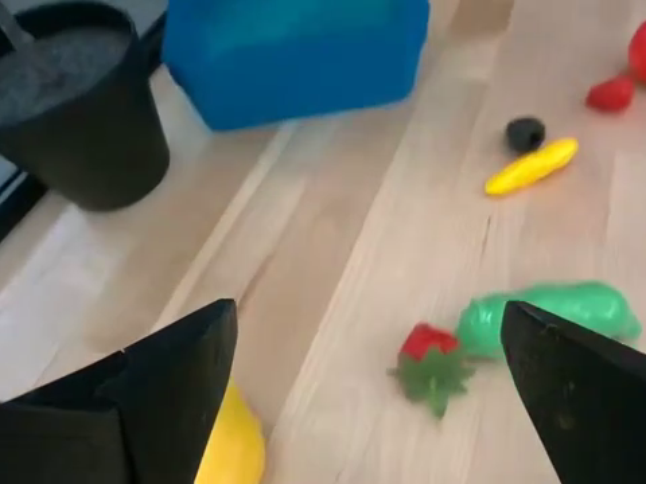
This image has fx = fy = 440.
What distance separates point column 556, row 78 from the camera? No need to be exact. Estimated at 33 cm.
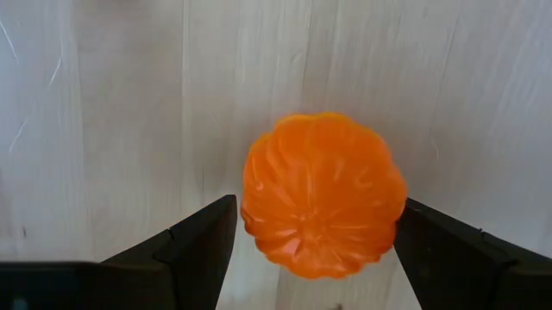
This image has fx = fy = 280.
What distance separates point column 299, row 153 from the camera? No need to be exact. Estimated at 8 cm.
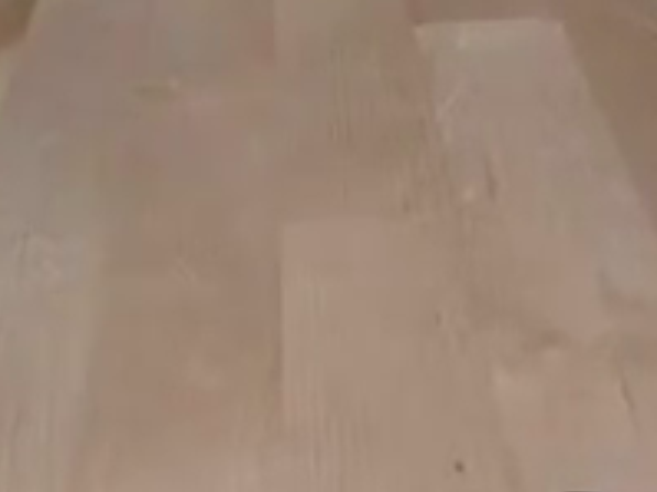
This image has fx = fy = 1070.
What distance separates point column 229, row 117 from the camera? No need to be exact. Estimated at 34 cm.
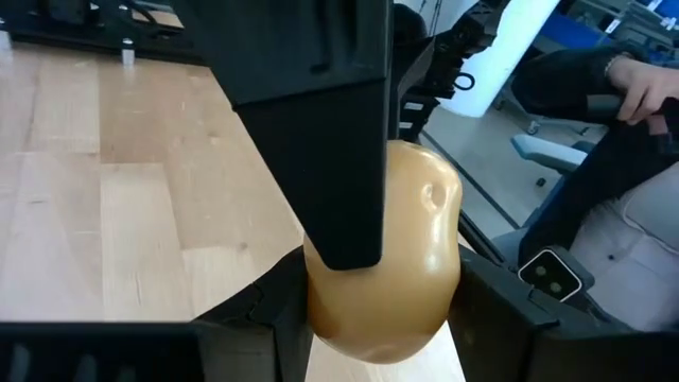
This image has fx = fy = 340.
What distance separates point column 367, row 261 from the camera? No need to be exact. Estimated at 7 cm.
